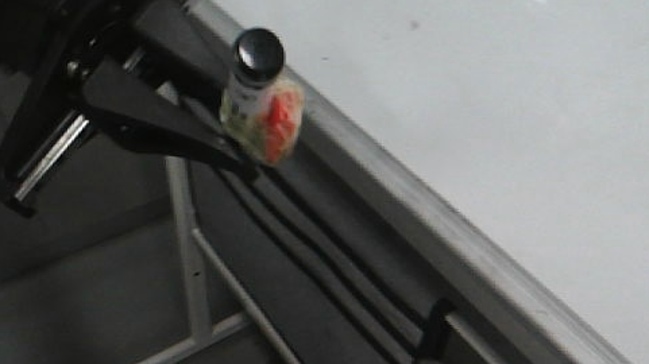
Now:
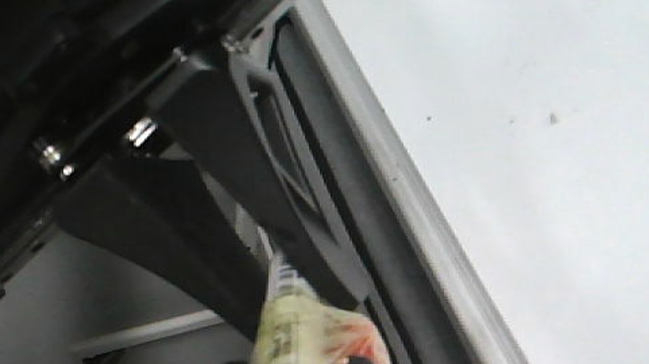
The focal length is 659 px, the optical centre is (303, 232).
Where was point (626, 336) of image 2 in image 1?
[509, 153]
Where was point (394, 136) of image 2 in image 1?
[306, 78]
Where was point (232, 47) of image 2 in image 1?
moved
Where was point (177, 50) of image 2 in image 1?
moved
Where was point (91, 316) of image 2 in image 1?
out of view
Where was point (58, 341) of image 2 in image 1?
out of view
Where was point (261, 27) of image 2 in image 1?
moved
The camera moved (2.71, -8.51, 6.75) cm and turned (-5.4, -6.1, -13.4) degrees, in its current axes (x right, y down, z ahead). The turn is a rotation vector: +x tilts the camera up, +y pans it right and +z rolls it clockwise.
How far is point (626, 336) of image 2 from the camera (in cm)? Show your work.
In image 1: (509, 153)
Lens distortion: small
Without the rotation = (509, 153) rotated by (5.4, 6.1, 13.4) degrees = (613, 146)
Parallax in y = 146 - 336 = -190 px
Pixels from centre = 146 - 232 = -86 px
Depth = (focal length × move down - pixels from centre × move ahead) / parallax = (659 × (-8.51) - (-86) × 6.75) / (-190) = (-5608.09 - (-580.5)) / (-190) = -5027.59 / (-190) = 26.5 cm
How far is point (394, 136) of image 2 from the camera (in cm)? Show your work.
In image 1: (306, 78)
Lens distortion: small
Without the rotation = (306, 78) rotated by (5.4, 6.1, 13.4) degrees = (421, 23)
Parallax in y = 23 - 136 = -113 px
Pixels from centre = 23 - 232 = -209 px
Depth = (focal length × move down - pixels from centre × move ahead) / parallax = (659 × (-8.51) - (-209) × 6.75) / (-113) = (-5608.09 - (-1410.75)) / (-113) = -4197.34 / (-113) = 37.1 cm
